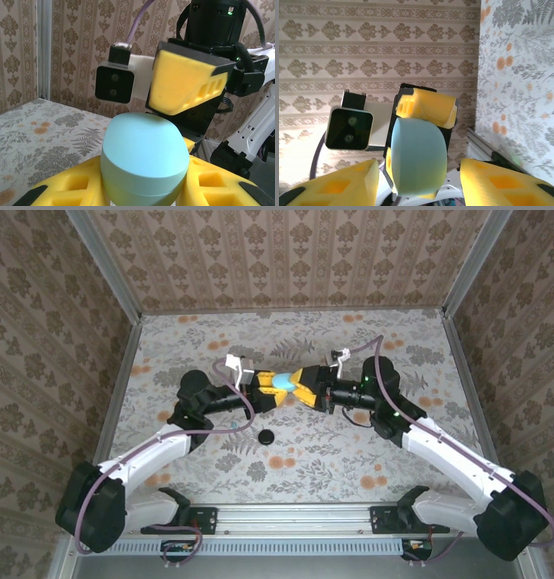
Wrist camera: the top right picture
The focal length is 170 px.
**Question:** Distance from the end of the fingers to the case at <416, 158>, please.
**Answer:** Approx. 0.8 centimeters

